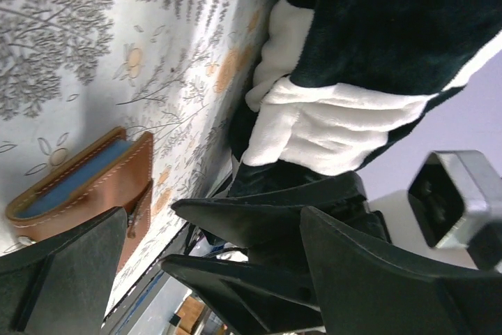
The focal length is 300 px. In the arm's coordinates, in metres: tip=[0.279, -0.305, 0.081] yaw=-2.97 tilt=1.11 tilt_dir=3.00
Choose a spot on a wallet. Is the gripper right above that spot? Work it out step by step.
Wallet: at (102, 181)
Where the gripper would land: (133, 167)
Gap right in the image ≈ -0.016 m
Gap up in the image ≈ 0.014 m (as if seen from straight overhead; perspective puts the point's pixel below the landing spot)
Image right, in the arm's axes = (cos(yaw), sin(yaw)) = (cos(-2.97), sin(-2.97)) = (-0.985, -0.171)
Image up, in the arm's axes = (-sin(yaw), cos(yaw)) = (0.171, -0.985)
Move = gap right × image right + gap up × image up = -0.016 × (-0.985, -0.171) + 0.014 × (0.171, -0.985) = (0.018, -0.011) m
Goal = tip + move = (0.279, -0.305) + (0.018, -0.011) = (0.297, -0.316) m
Distance to move = √(0.018² + (-0.011)²) = 0.021 m
Lined up (within 0.02 m)? 0.021 ≥ 0.02, so no
